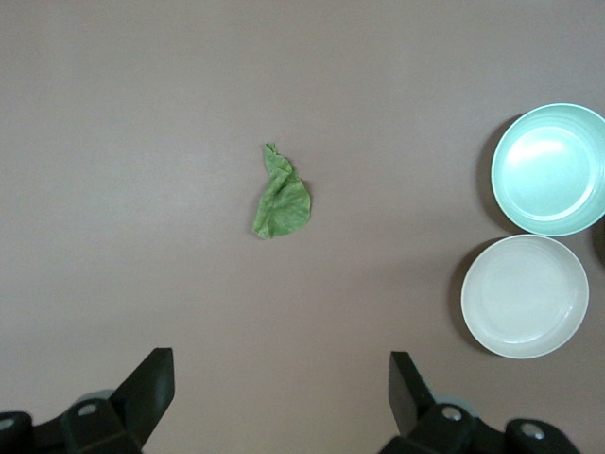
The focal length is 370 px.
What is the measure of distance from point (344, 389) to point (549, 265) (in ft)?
1.267

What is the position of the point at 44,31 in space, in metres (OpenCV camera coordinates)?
(-0.397, -0.304, 0.555)

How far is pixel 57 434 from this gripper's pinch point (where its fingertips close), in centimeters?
8.7

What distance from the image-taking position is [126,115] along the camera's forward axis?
22.30 inches

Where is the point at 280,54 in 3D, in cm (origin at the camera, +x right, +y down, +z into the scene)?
(-3.9, -27.0, 55.7)

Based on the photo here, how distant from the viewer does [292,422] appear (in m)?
0.613

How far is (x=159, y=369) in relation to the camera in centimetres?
13.6

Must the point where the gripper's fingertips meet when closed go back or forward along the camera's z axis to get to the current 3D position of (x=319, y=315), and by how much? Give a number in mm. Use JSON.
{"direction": "forward", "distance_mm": 431}

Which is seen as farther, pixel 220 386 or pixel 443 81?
pixel 220 386

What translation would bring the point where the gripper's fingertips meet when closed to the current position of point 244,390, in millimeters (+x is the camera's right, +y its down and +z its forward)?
(-92, 203, 444)

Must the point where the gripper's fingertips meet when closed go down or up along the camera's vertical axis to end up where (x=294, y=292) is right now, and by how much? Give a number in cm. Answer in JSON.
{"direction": "down", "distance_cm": 3.7}

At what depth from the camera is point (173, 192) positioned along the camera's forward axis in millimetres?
578

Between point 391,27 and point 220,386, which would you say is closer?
point 391,27

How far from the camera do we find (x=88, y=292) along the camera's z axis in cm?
59.3

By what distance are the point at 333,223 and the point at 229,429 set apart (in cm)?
39.0

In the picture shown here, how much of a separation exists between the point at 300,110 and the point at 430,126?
0.204 m

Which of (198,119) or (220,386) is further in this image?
(220,386)

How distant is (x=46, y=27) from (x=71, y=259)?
0.358m

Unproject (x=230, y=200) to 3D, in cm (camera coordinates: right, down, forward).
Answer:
(-11.9, -4.9, 57.9)

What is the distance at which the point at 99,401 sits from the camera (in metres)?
0.108

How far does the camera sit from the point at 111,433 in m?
0.090

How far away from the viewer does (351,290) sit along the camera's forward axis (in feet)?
1.941

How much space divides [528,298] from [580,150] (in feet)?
0.799

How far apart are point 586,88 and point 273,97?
1.583ft

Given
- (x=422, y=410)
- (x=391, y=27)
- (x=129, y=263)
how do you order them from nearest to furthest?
(x=422, y=410), (x=391, y=27), (x=129, y=263)

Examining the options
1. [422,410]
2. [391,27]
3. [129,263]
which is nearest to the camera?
[422,410]

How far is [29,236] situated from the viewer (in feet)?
1.917
